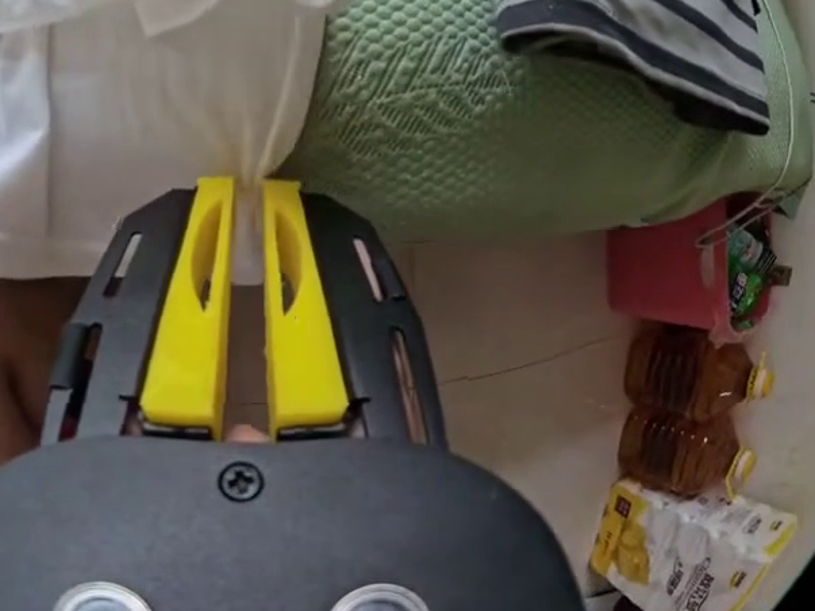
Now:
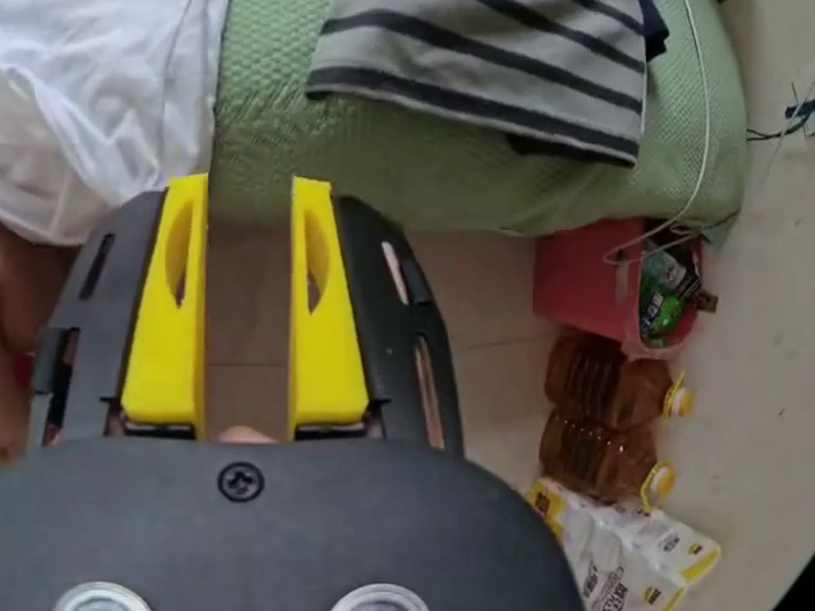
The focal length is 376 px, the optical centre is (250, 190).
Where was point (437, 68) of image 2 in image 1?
[635, 12]
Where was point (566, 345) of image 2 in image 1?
[645, 340]
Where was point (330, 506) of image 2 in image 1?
on the gripper
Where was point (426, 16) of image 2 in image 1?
out of view
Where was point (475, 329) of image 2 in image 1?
[555, 335]
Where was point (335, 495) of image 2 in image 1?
on the gripper
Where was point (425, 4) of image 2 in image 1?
out of view
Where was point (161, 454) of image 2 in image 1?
on the gripper
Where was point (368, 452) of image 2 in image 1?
on the gripper
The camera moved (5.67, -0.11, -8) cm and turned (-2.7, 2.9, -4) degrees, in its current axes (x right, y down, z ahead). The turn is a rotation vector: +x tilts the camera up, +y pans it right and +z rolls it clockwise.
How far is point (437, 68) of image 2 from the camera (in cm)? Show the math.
Same point in image 1: (635, 12)
Lens distortion: too large to triangulate
Estimated depth ≈ 17.7 cm
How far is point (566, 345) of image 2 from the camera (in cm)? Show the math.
Same point in image 1: (645, 340)
Lens distortion: too large to triangulate
Estimated depth ≈ 56.5 cm
